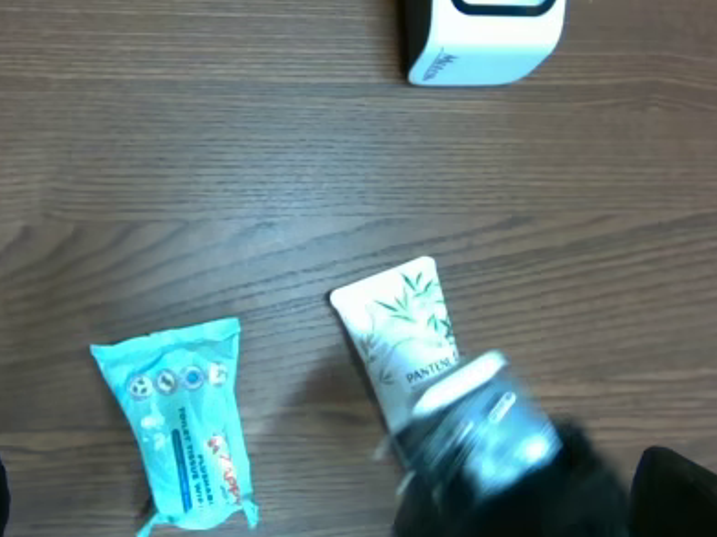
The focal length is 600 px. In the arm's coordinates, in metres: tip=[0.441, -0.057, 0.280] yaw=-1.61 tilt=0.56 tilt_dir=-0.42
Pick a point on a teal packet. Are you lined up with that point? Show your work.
Teal packet: pixel (169, 369)
Going straight down, the gripper lands at: (205, 351)
Offset right in the image ≈ -0.021 m
Offset up in the image ≈ -0.011 m
Image right, in the arm's axes = (cos(yaw), sin(yaw)) = (cos(-1.61), sin(-1.61)) = (-0.039, -0.999)
Image up, in the arm's axes = (-sin(yaw), cos(yaw)) = (0.999, -0.039)
Move = offset right × image right + offset up × image up = -0.021 × (-0.039, -0.999) + (-0.011) × (0.999, -0.039) = (-0.010, 0.021) m
New position = tip + move = (0.441, -0.057) + (-0.010, 0.021) = (0.431, -0.036) m
Distance to move = √((-0.010)² + 0.021²) = 0.023 m
Lined up (within 0.02 m)? 0.023 ≥ 0.02, so no
